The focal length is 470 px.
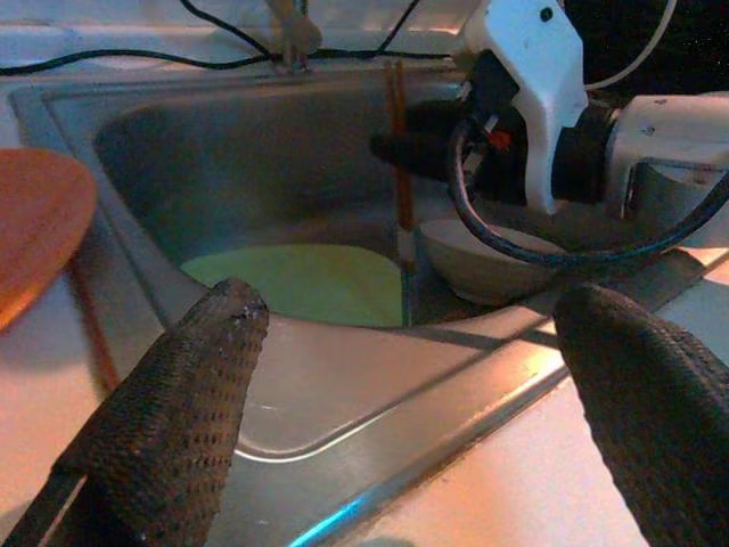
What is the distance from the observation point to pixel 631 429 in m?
0.075

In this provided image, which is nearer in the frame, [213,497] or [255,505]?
[213,497]

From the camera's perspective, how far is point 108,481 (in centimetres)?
5.3

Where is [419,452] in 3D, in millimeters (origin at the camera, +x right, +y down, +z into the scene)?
(14, 48, 126)

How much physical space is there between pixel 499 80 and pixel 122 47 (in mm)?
386

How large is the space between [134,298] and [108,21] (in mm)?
374

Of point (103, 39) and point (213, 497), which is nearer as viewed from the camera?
point (213, 497)

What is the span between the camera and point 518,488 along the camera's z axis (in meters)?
0.126

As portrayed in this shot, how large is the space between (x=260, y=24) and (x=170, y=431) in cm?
52.1

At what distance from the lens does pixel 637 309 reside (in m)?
0.083

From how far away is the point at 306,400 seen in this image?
0.446ft

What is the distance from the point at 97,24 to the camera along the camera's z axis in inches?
16.16

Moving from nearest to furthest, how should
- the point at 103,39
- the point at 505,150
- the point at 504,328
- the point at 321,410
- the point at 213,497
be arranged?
the point at 213,497
the point at 321,410
the point at 504,328
the point at 505,150
the point at 103,39

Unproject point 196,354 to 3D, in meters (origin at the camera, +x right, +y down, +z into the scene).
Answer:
(-0.026, 0.012, 0.070)

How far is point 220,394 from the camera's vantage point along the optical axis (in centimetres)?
7.5

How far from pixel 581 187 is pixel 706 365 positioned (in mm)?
173

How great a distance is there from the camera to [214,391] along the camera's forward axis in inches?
2.86

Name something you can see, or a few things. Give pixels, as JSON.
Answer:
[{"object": "pale bowl", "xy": [478, 256]}]
